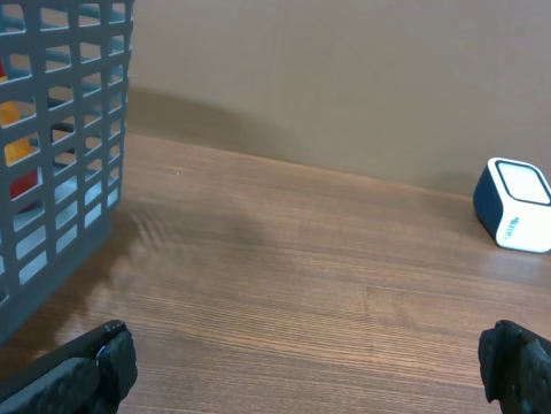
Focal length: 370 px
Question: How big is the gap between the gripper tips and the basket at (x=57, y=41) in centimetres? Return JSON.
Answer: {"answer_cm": 23.2}

